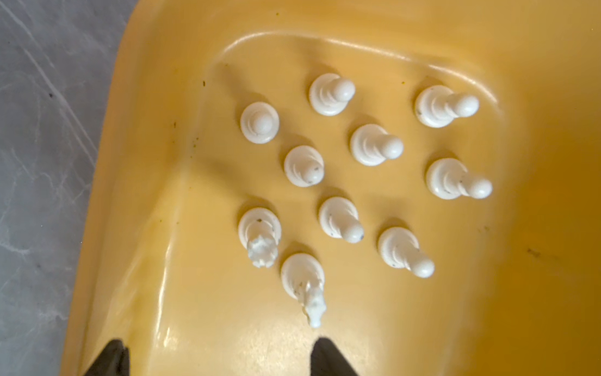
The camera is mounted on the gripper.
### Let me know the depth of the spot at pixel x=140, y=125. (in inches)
It's roughly 3.7in from the lens.

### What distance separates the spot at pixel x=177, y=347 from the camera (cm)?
Its depth is about 16.0cm.

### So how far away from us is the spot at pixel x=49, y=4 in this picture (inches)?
Maybe 5.1in.

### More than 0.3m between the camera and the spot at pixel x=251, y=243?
no

